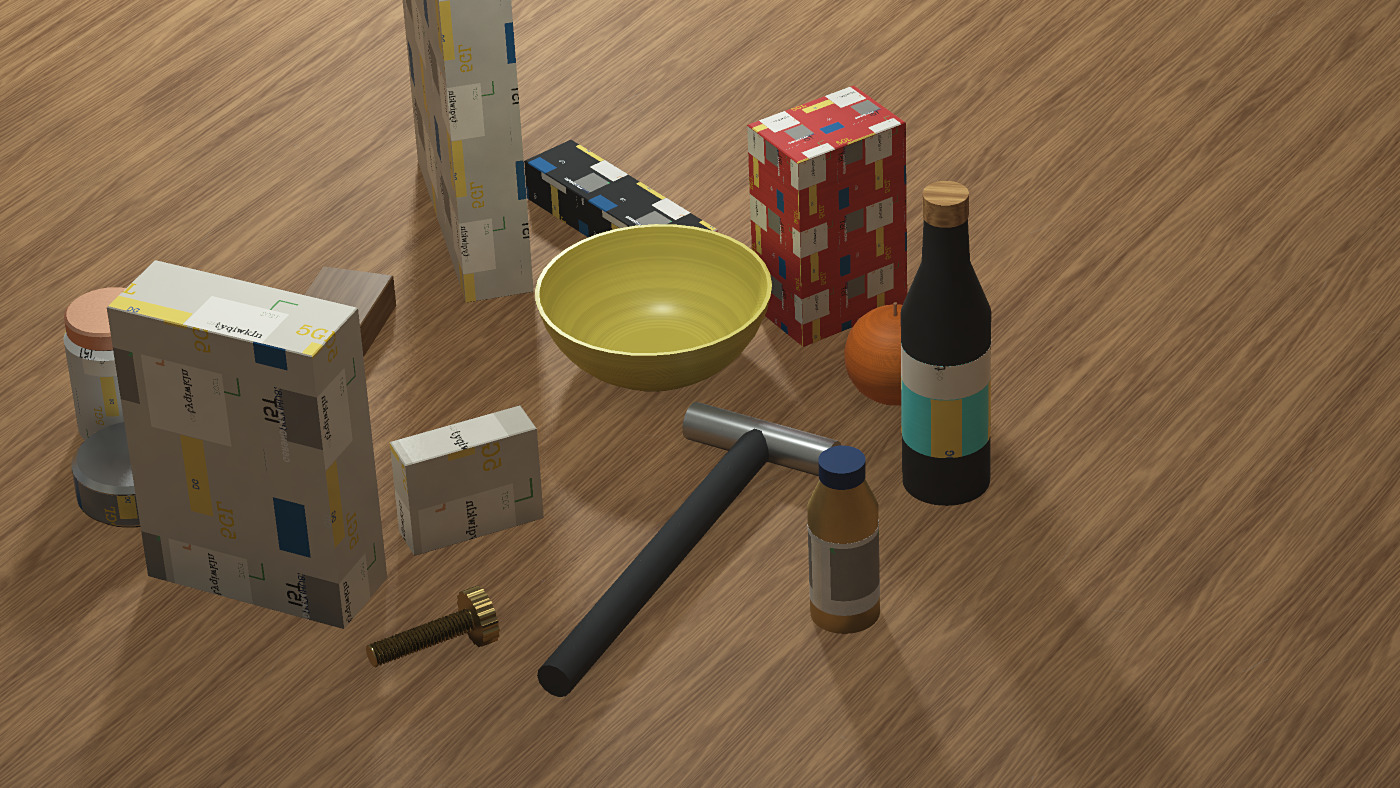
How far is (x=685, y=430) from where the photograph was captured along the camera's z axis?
2.641m

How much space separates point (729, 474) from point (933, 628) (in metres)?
0.195

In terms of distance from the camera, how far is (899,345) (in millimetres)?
2637

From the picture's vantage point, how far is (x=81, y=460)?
260.4 cm

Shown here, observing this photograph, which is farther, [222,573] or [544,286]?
[544,286]

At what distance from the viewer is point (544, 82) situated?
306.4cm

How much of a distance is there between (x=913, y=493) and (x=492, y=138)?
41.2 cm

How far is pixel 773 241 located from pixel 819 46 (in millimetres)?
410

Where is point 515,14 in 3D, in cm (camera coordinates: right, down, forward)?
(-15.3, -31.4, 315.6)

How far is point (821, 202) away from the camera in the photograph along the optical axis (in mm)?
2683

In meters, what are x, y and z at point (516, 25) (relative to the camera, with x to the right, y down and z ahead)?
(-0.151, -0.303, 3.141)

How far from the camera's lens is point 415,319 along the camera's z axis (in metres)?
2.792

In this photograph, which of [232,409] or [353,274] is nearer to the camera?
[232,409]

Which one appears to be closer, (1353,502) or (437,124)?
(1353,502)

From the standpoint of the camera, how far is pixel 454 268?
2.843m

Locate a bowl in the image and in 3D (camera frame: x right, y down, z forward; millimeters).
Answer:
(654, 304), at (-33, -65, 2773)

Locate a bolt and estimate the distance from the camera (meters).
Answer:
(428, 634), 2.452 meters

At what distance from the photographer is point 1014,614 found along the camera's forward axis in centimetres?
248.3

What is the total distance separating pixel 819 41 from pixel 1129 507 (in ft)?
2.195
